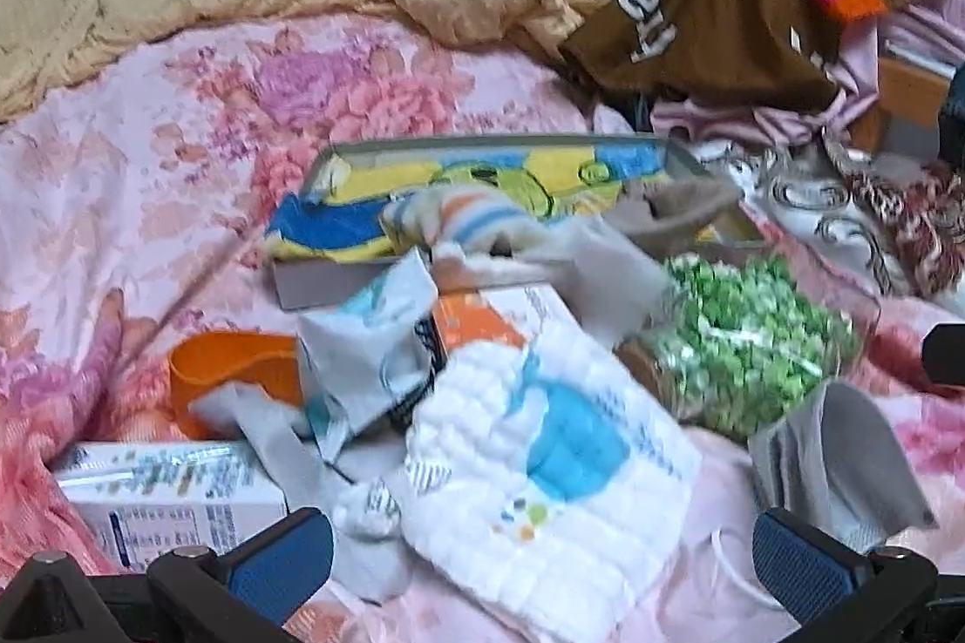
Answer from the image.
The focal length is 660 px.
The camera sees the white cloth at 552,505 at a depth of 0.27 meters.
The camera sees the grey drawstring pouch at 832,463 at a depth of 0.25 meters.
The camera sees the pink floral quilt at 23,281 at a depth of 0.34 meters.
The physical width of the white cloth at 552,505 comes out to 0.12 meters.
